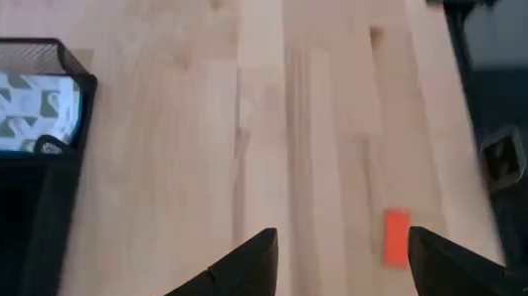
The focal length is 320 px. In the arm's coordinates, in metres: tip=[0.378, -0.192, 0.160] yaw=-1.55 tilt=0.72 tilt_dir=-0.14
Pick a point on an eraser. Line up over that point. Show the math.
Eraser: at (396, 236)
Going straight down, the gripper lands at: (297, 275)
Error right in the image ≈ 0.082 m
Error up in the image ≈ 0.030 m
Image right, in the arm's axes = (cos(yaw), sin(yaw)) = (cos(-1.55), sin(-1.55)) = (0.021, -1.000)
Image up, in the arm's axes = (-sin(yaw), cos(yaw)) = (1.000, 0.021)
Move = error right · image right + error up · image up = 0.082 · (0.021, -1.000) + 0.030 · (1.000, 0.021) = (0.032, -0.081) m
Goal = tip + move = (0.378, -0.192) + (0.032, -0.081) = (0.410, -0.273) m
Length of the move = √(0.032² + (-0.081)²) = 0.087 m
Lined up already (within 0.02 m)? 0.087 ≥ 0.02, so no
